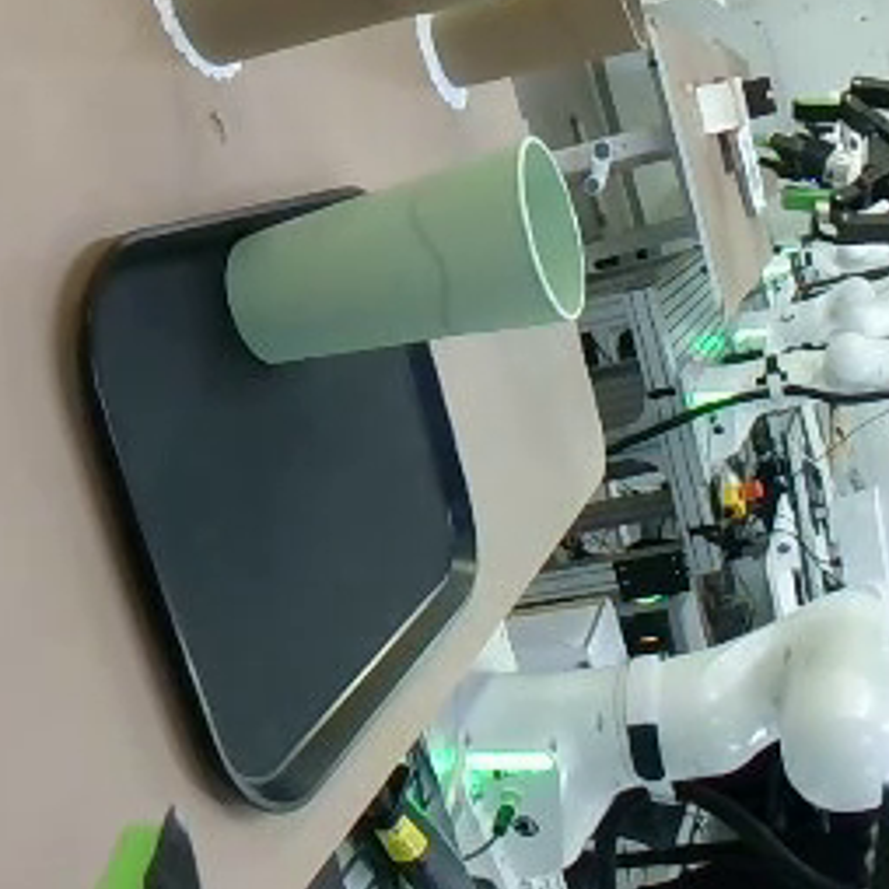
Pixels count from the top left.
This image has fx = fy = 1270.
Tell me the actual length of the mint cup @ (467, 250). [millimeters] About 173 millimetres.
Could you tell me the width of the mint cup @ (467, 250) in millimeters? About 68 millimetres.
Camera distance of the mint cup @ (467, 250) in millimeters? About 549 millimetres.
